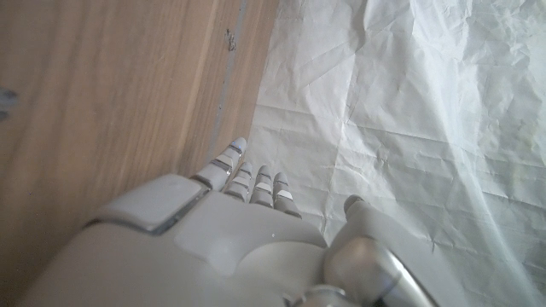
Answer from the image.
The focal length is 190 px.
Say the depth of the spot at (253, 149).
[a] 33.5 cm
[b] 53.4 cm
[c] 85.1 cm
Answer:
b
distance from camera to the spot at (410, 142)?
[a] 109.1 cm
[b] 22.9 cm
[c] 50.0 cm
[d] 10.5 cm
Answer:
c
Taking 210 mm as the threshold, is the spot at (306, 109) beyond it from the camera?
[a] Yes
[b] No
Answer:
a
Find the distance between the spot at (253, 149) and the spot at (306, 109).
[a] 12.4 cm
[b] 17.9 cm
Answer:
b
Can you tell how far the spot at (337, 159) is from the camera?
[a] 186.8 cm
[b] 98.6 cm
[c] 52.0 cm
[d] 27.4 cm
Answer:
c
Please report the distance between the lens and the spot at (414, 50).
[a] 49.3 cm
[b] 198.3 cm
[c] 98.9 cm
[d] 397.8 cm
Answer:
a
